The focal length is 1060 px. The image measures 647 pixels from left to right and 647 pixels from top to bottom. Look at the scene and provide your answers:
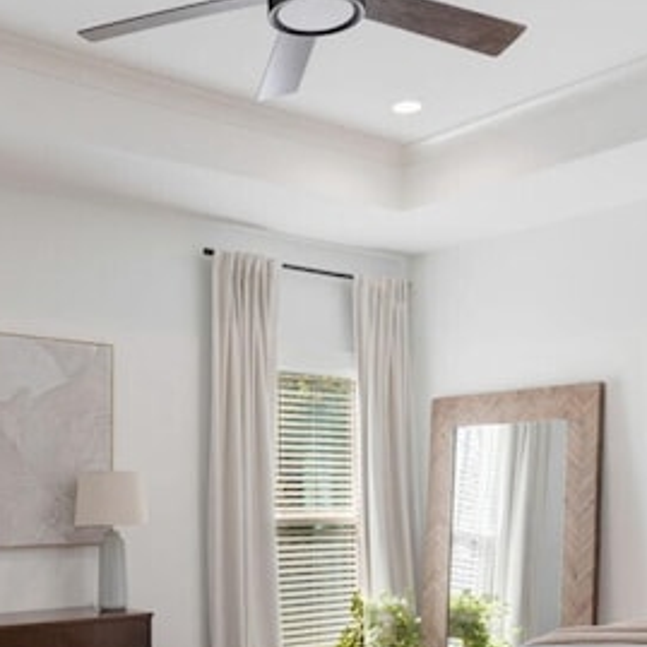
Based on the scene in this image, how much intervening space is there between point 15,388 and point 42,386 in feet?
0.44

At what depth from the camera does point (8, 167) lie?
4.59 m

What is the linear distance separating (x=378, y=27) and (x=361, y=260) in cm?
235

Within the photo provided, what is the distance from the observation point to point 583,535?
5.48m

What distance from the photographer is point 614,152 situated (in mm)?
4746

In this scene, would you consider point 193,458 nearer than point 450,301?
Yes

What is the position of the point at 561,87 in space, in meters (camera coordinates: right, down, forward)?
(0.98, -0.96, 4.80)

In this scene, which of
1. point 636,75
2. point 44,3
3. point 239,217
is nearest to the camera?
point 44,3

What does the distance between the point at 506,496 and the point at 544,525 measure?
27cm

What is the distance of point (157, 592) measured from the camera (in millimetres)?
5097

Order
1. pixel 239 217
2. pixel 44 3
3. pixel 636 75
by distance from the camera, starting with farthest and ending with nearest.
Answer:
pixel 239 217
pixel 636 75
pixel 44 3

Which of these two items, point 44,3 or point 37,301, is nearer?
point 44,3

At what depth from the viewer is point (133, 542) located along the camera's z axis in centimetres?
506

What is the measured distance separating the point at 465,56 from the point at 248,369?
1943 mm

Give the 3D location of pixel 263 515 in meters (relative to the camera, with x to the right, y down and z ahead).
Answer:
(-0.31, 1.00, 5.46)

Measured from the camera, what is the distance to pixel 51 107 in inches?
167

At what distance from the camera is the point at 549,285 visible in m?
5.86

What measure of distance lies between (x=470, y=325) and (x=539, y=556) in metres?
1.38

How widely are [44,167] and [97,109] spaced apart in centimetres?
40

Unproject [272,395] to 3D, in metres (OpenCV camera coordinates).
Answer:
(-0.27, 0.39, 5.65)

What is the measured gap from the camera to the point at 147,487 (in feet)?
17.0

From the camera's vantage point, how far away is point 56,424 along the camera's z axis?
15.9ft
